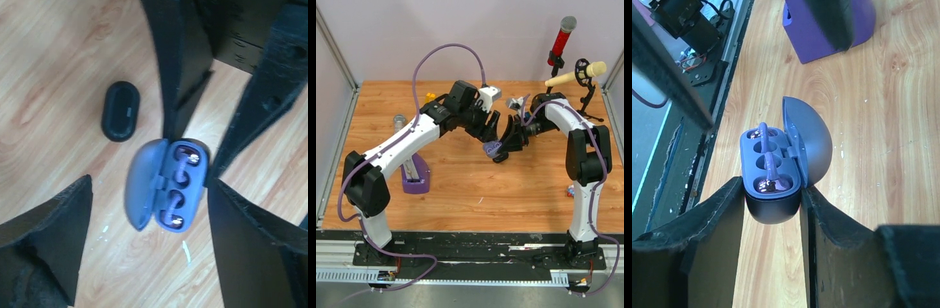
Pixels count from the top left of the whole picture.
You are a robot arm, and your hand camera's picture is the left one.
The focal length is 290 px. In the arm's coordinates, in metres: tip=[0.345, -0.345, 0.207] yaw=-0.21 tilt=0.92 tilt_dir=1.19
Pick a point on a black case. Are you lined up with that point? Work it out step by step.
Black case: pixel (120, 111)
Where the gripper would land if lowered vertically: (140, 178)
Gap right in the picture ≈ 0.005 m (as if seen from straight overhead; perspective puts the point's pixel left of the landing spot)
Gap up in the picture ≈ 0.059 m
Picture right, in the arm's axes = (cos(yaw), sin(yaw)) = (cos(-0.21), sin(-0.21)) = (0.978, -0.208)
Picture up, in the arm's axes = (-sin(yaw), cos(yaw)) = (0.208, 0.978)
Move = gap right * picture right + gap up * picture up = 0.005 * (0.978, -0.208) + 0.059 * (0.208, 0.978) = (0.017, 0.057) m
Target = tip + move = (0.345, -0.345) + (0.017, 0.057) = (0.362, -0.288) m
Distance to move = sqrt(0.017^2 + 0.057^2) = 0.059 m
Lined up (within 0.02 m)? 0.059 >= 0.02, so no
